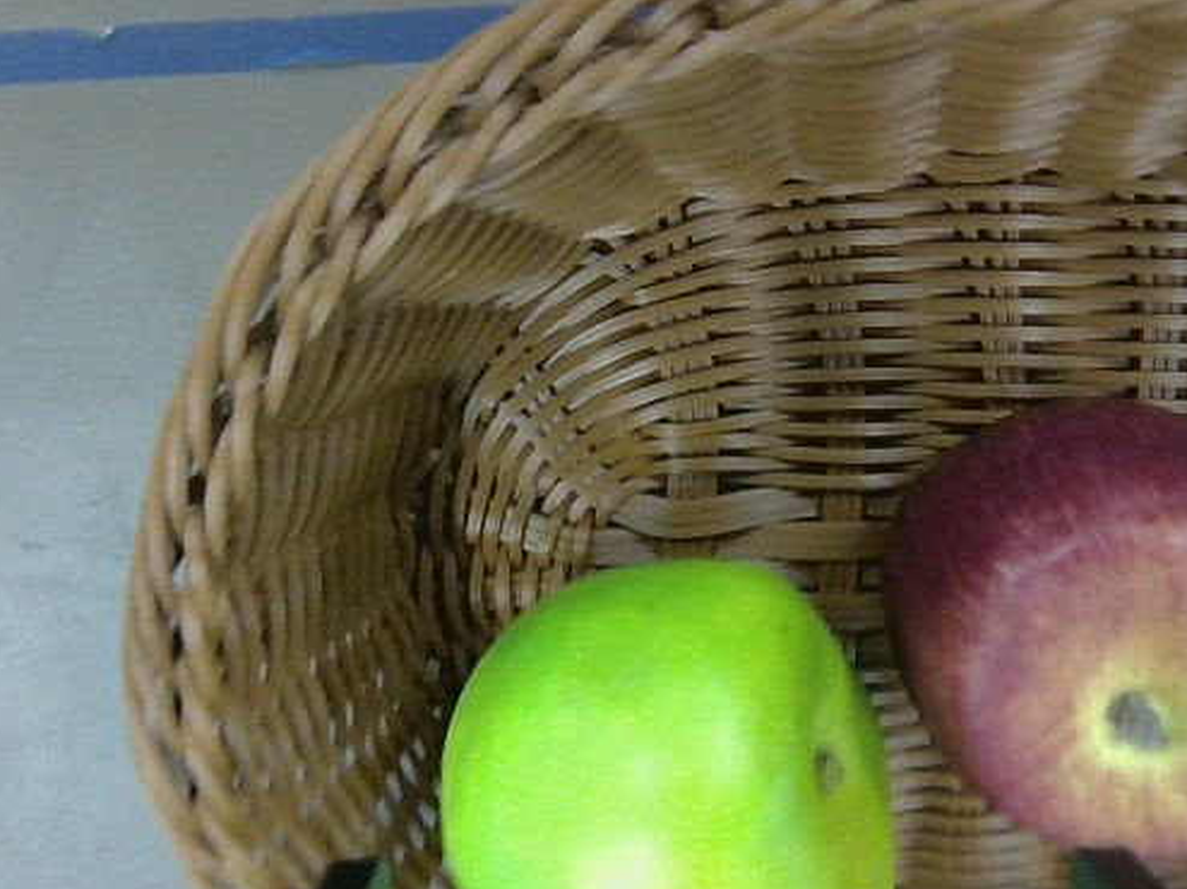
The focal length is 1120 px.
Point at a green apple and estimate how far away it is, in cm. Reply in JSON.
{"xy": [726, 830], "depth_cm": 18.0}
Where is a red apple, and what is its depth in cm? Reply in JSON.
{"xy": [1118, 601], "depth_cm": 17.0}
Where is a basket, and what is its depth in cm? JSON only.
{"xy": [791, 198], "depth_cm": 21.7}
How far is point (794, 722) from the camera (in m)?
0.185
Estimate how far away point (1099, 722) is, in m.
0.175
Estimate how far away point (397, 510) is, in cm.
23.1
